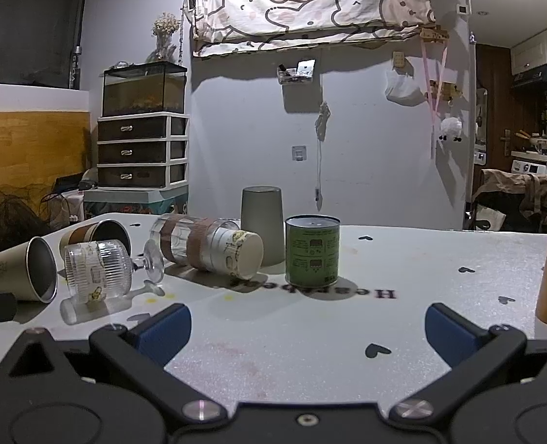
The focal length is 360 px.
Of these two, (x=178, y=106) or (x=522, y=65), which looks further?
(x=522, y=65)

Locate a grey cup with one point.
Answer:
[262, 221]

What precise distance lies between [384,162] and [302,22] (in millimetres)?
624

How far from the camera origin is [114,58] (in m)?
1.473

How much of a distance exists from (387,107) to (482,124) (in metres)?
2.384

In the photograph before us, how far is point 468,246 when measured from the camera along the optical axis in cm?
61.5

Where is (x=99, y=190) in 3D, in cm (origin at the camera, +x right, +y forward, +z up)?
(-68.2, 129.8, 11.9)

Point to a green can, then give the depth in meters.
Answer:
(313, 251), 0.457 meters

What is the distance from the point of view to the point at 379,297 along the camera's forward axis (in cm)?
42.9

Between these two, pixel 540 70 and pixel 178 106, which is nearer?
pixel 178 106

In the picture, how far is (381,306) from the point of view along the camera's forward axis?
1.346 ft

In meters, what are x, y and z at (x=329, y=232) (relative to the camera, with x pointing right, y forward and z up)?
(0.071, 0.456, -0.014)

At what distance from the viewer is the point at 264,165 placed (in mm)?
1424

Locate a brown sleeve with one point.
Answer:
(79, 236)

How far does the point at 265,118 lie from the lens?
1380 millimetres

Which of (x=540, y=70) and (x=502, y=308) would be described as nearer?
(x=502, y=308)

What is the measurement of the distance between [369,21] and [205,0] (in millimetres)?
679

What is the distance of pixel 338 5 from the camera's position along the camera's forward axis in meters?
1.182

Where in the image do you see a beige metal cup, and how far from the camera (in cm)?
[19, 275], 35.8 cm

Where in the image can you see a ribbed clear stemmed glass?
[101,273]

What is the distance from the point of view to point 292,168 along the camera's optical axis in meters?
1.402

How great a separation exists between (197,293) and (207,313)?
0.193 feet
